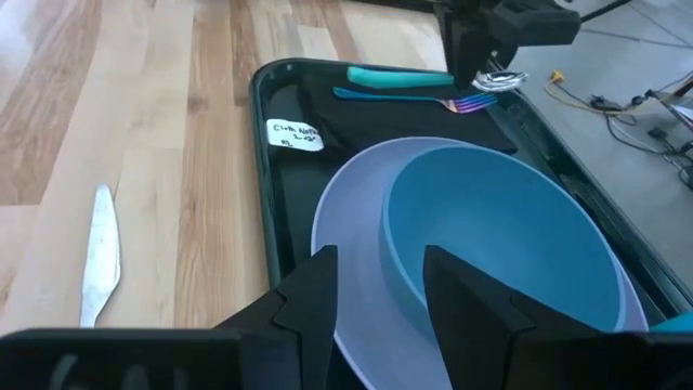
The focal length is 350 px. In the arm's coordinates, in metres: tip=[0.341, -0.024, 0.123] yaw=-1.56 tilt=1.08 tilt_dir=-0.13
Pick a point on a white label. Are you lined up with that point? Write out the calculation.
White label: pixel (295, 134)
Where the gripper would land if lowered straight down: (306, 369)
Error right in the image ≈ -0.028 m
Error up in the image ≈ 0.190 m
Image right, in the arm's axes = (cos(yaw), sin(yaw)) = (cos(-1.56), sin(-1.56)) = (0.011, -1.000)
Image up, in the arm's axes = (-sin(yaw), cos(yaw)) = (1.000, 0.011)
Move = error right × image right + error up × image up = -0.028 × (0.011, -1.000) + 0.190 × (1.000, 0.011) = (0.190, 0.030) m
Goal = tip + move = (0.341, -0.024) + (0.190, 0.030) = (0.531, 0.006) m
Distance to move = √(0.190² + 0.030²) = 0.192 m
Lined up (within 0.02 m)? 0.192 ≥ 0.02, so no
